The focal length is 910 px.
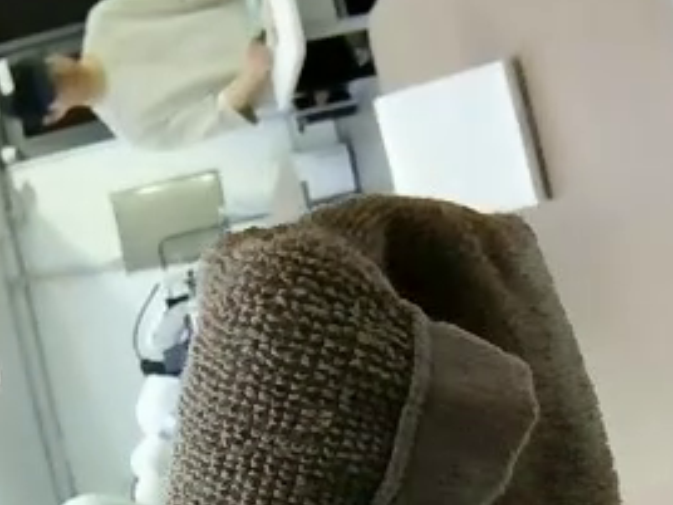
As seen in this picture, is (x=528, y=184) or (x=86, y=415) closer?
(x=528, y=184)

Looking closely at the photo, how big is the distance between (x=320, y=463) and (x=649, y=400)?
500 mm

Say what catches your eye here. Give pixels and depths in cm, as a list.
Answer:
- brown cloth (408, 491): 10.9 cm

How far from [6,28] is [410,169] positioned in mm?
5511

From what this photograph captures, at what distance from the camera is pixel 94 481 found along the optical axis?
18.450 ft

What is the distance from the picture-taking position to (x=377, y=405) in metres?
0.104

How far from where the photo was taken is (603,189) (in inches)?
22.32

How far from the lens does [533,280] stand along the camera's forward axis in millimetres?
141

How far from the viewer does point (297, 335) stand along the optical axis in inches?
4.07

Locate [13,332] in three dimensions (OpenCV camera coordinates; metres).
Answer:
(-1.980, 0.474, 5.396)

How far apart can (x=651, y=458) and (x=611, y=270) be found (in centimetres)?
12.3

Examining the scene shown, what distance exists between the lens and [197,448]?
0.106m

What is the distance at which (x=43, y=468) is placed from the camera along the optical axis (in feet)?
17.464

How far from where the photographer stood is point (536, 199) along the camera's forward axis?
66.0 cm

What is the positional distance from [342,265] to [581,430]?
0.189ft

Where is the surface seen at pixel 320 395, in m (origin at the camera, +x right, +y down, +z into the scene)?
(-0.002, 0.016, 0.103)
